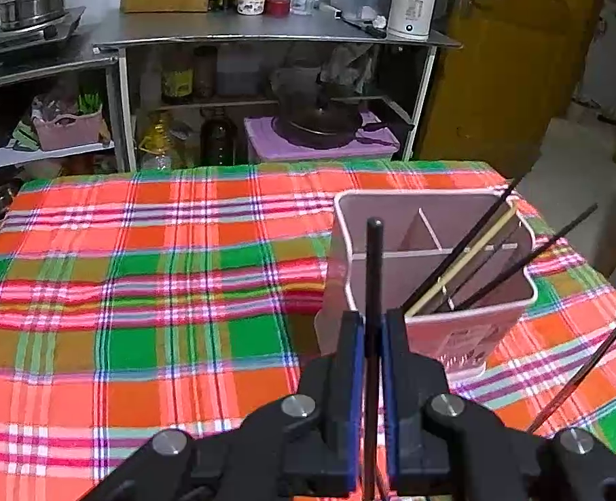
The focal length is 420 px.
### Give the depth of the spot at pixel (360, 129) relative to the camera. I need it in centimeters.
140.3 centimeters

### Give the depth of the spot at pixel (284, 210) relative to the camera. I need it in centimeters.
51.0 centimeters

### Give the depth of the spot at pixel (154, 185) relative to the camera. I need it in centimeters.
52.5 centimeters

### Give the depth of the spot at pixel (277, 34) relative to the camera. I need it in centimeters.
109.6 centimeters

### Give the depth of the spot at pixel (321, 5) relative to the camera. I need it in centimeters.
142.0 centimeters

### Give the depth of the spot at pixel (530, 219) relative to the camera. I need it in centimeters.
52.6 centimeters

